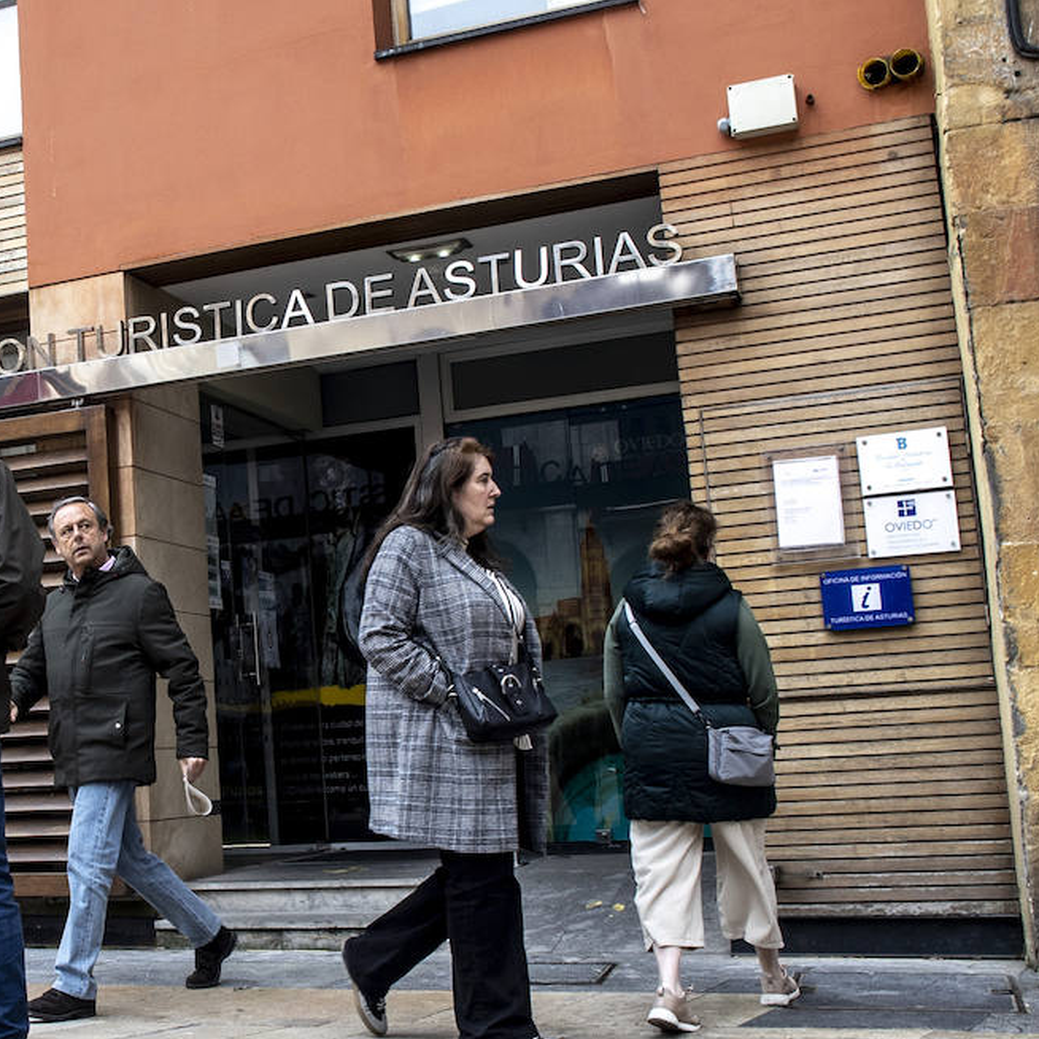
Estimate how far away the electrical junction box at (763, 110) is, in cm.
724.6
